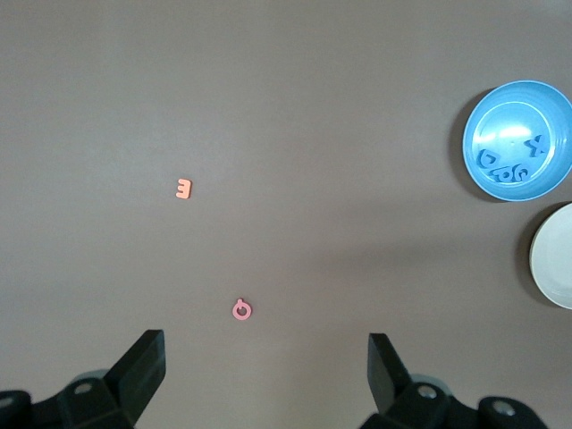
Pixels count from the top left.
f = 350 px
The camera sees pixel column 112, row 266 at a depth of 611 millimeters.
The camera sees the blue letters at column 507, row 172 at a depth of 597 millimeters.
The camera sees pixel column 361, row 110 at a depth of 587 millimeters.
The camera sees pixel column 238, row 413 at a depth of 647 millimeters.
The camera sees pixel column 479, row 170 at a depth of 595 millimeters.
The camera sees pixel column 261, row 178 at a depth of 597 millimeters.
